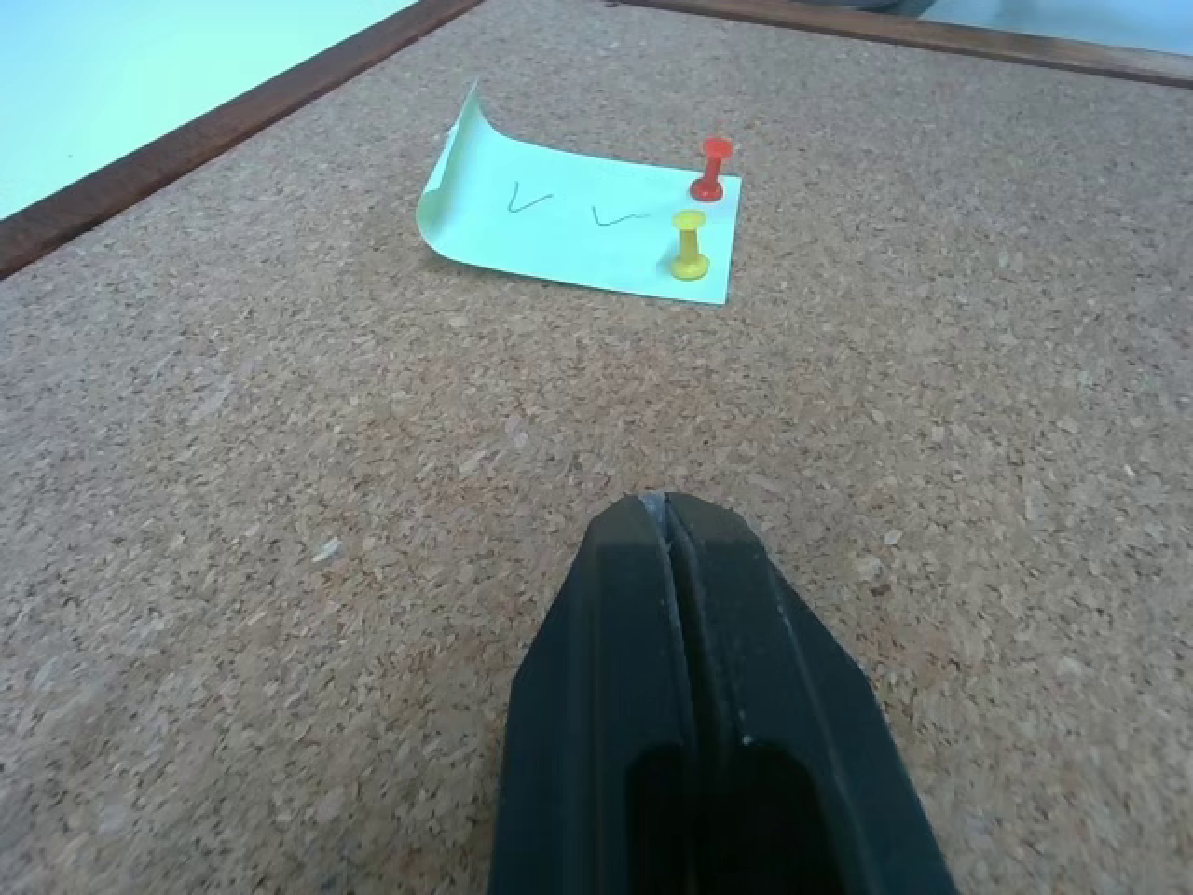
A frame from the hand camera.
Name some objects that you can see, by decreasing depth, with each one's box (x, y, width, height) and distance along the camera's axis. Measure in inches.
1. light green paper note: [418, 88, 322, 216]; 6.7 in
2. red push pin: [690, 136, 43, 65]; 6.4 in
3. yellow push pin: [671, 209, 39, 71]; 5.9 in

